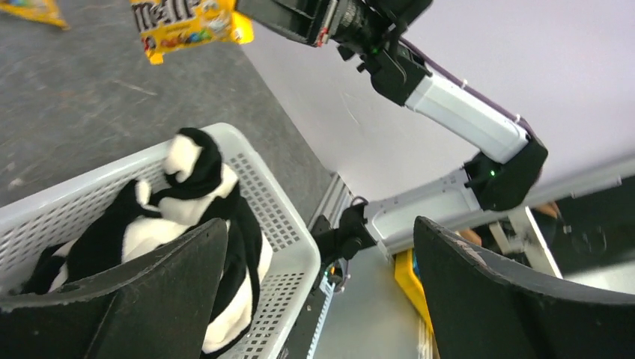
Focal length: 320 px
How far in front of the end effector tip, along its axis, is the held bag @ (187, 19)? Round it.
~23 cm

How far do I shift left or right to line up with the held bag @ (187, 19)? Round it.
left 12 cm

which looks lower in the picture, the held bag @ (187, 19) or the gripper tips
the gripper tips

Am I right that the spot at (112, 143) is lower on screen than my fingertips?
no

